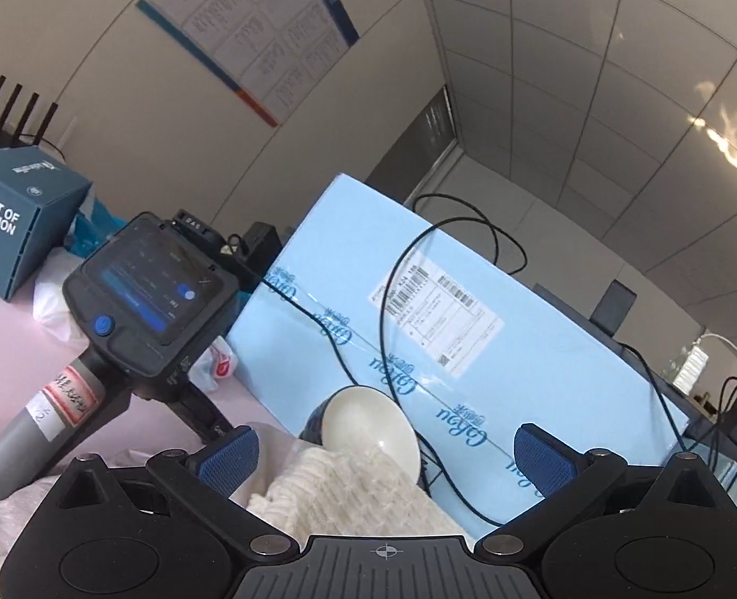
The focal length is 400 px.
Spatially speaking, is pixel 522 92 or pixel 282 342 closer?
pixel 282 342

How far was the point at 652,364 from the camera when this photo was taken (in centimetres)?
325.7

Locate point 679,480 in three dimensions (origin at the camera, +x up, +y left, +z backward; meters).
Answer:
(-0.042, -0.075, -0.066)

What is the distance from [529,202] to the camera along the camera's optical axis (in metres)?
3.904

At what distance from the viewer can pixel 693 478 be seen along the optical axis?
0.065m

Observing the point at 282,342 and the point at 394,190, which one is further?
the point at 394,190

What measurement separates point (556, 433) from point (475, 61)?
291.6cm

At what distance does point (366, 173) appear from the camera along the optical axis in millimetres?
3050

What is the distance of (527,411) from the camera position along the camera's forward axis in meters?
0.336

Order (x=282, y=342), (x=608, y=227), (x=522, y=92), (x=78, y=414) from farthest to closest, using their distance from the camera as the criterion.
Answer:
(x=608, y=227), (x=522, y=92), (x=282, y=342), (x=78, y=414)

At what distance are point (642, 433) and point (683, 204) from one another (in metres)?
2.738

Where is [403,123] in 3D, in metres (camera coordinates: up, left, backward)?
(1.425, -0.261, -2.967)

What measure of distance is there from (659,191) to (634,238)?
93.1 centimetres

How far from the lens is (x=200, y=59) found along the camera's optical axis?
137.1 cm

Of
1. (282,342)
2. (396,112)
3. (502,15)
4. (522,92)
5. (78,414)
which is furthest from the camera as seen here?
(396,112)

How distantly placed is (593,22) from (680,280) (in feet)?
8.552

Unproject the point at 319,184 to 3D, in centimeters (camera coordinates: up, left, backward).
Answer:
(80.2, 34.6, -266.7)

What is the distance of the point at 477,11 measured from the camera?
6.282 feet

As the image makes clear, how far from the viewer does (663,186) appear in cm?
209.7

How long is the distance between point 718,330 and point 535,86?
9.945ft

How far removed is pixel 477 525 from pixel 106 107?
1717 millimetres

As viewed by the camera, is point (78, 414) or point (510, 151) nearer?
point (78, 414)

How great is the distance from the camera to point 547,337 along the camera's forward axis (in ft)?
1.121
